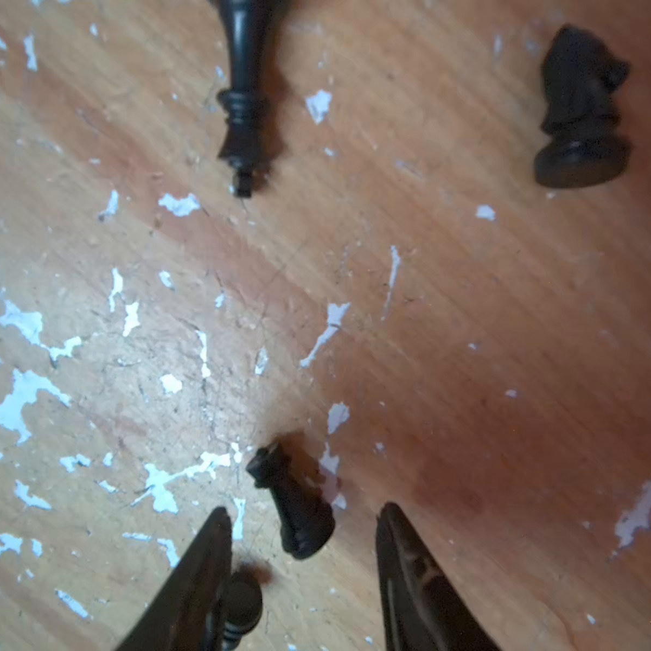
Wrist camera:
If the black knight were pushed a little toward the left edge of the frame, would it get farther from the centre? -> no
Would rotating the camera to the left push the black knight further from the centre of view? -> yes
